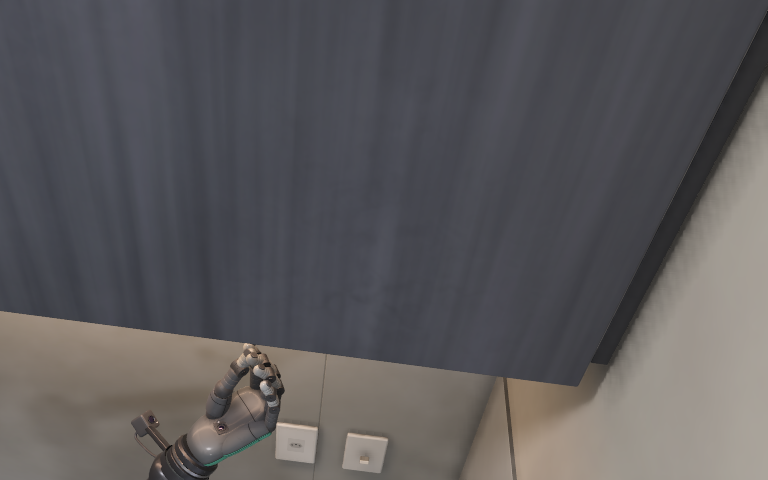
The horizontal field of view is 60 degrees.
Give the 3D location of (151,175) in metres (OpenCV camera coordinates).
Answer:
(-0.187, -0.052, 0.531)

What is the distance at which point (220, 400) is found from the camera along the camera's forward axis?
0.792 m

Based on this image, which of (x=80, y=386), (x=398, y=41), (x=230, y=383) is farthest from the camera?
(x=80, y=386)

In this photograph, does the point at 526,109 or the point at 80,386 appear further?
the point at 80,386

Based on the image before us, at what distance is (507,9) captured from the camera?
0.428m

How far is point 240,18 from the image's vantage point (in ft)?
1.455

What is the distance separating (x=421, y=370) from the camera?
113.1 cm

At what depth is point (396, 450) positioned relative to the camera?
1288 mm

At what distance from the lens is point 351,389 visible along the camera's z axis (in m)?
1.176

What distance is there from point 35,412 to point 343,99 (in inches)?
44.20

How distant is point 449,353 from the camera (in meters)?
0.644

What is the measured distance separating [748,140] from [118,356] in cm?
103.5

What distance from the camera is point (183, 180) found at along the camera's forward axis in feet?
1.745

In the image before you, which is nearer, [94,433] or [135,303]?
[135,303]

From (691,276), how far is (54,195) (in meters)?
0.526

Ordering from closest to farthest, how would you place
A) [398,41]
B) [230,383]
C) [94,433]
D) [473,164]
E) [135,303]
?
[398,41] → [473,164] → [135,303] → [230,383] → [94,433]

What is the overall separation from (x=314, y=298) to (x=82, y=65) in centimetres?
27.1

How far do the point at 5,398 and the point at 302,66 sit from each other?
1121 mm

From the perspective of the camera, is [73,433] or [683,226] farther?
[73,433]

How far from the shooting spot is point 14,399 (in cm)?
126.0

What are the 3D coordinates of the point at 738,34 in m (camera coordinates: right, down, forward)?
(0.230, -0.134, 0.429)

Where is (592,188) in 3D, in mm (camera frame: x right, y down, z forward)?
(162, -40, 512)

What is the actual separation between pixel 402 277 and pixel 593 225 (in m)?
0.167
